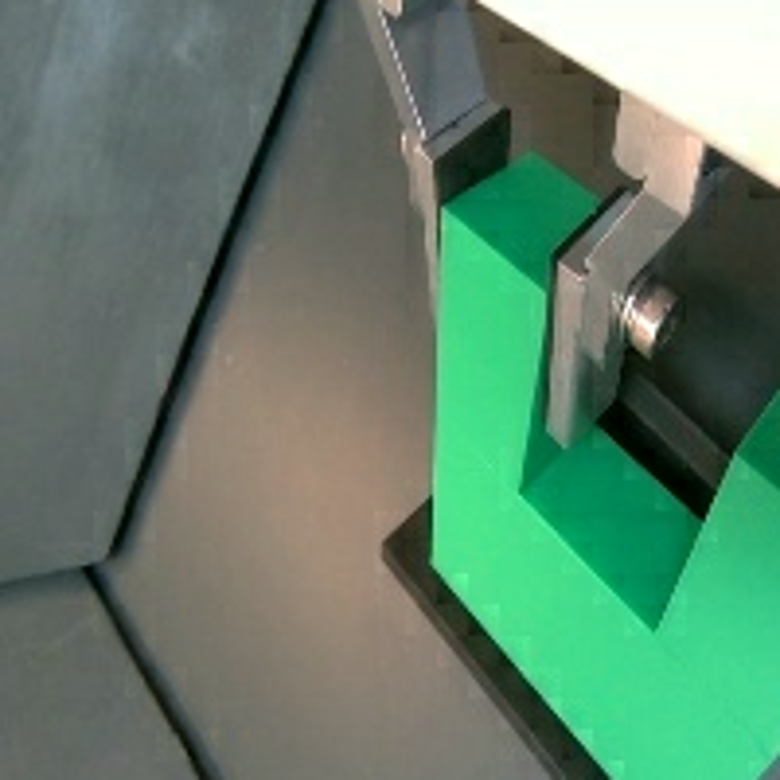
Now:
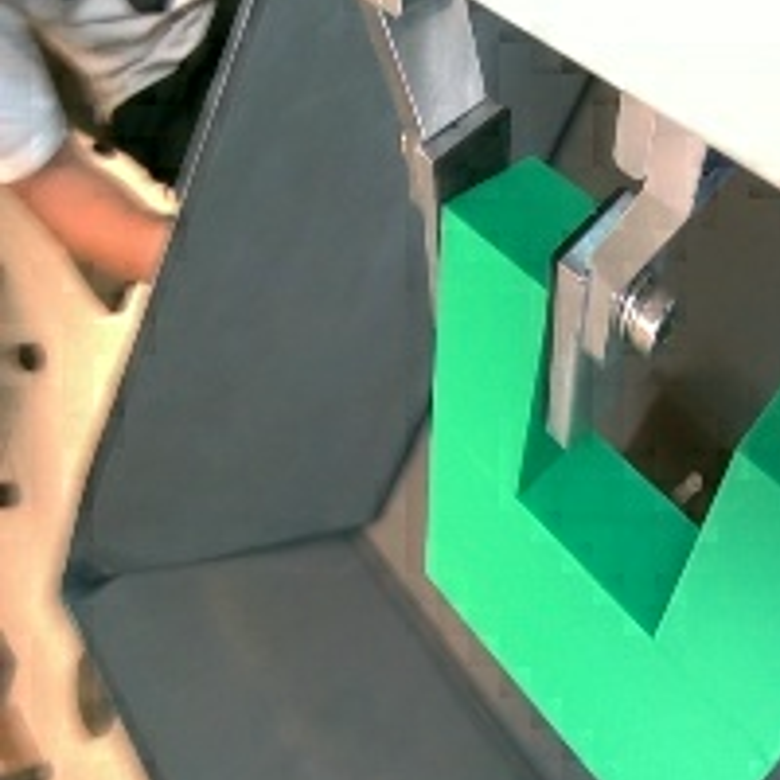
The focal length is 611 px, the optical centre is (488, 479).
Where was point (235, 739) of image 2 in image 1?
out of view
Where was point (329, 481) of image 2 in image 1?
[24, 491]
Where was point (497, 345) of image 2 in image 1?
moved
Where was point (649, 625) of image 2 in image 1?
moved
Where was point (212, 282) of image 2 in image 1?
out of view
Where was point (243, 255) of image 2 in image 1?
out of view
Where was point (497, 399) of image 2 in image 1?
moved
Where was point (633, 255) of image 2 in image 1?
moved
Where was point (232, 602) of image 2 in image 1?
out of view
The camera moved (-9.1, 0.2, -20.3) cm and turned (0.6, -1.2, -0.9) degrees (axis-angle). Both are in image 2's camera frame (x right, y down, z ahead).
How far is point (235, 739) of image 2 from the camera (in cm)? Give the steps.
In image 1: out of view, so can't triangulate
Estimated depth ~ 44.8 cm
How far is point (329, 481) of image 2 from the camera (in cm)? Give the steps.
In image 1: (24, 491)
Lens distortion: small
With the camera's turn undone = (24, 491) rotated by (-0.6, 1.2, 0.9) degrees = (44, 490)
Parallax in x = 44 - 329 = -285 px
Pixels from centre = 44 - 488 = -444 px
Depth = (focal length * move right - pixels from centre * move ahead) / parallax = (611 * (-9.1) - (-444) * (-20.3)) / (-285) = (-5560.1 - 9013.2) / (-285) = -14573.3 / (-285) = 51.1 cm
